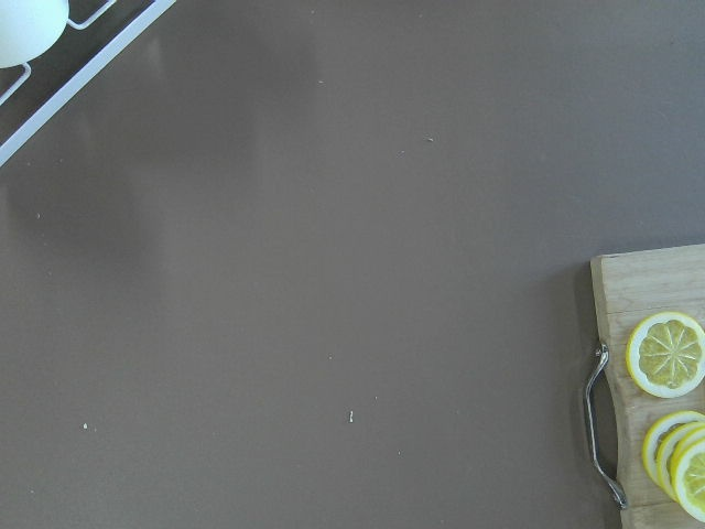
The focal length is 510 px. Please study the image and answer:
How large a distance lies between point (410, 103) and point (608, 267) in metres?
0.183

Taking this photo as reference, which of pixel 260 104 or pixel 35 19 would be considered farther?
pixel 260 104

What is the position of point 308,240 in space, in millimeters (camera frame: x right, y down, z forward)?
(-32, -19, 371)

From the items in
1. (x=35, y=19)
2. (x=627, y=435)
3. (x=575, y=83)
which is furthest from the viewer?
(x=575, y=83)

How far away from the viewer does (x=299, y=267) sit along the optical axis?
37.1cm

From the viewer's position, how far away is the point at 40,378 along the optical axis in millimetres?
364

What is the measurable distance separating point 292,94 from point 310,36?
1.78 inches

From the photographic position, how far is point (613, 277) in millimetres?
357

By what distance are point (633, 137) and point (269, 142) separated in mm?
270

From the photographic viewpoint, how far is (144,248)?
369mm

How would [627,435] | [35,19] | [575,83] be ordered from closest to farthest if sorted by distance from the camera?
[35,19]
[627,435]
[575,83]

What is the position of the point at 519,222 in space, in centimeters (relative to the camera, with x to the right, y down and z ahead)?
(12.2, -3.3, 37.5)

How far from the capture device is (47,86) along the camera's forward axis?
366 mm

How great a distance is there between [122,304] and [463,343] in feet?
0.810

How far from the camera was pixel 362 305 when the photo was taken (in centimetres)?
37.0

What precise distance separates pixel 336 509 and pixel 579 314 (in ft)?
0.738

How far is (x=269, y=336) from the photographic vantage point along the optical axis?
1.208 ft

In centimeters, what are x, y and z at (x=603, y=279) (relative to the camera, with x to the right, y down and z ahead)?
(17.5, 0.9, 35.7)

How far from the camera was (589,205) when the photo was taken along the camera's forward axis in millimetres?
376

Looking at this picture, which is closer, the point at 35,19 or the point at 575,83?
the point at 35,19

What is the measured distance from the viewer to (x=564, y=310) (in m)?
0.373

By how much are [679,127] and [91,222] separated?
438 mm
